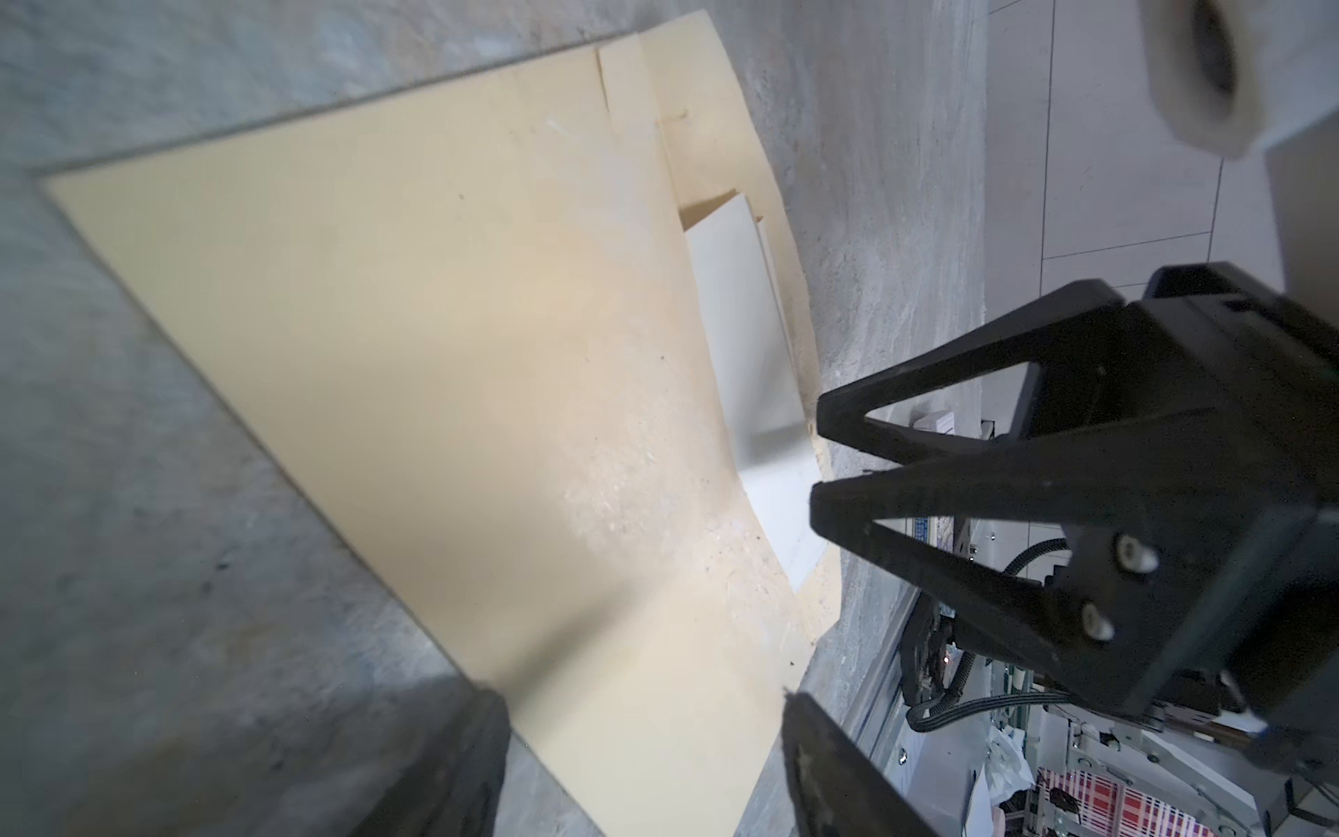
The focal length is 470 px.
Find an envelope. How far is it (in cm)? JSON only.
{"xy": [471, 362], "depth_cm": 8.9}
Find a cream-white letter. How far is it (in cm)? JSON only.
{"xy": [754, 362], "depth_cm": 15.9}
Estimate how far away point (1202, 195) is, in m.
0.441
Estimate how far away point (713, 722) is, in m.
0.157
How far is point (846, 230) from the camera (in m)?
0.222
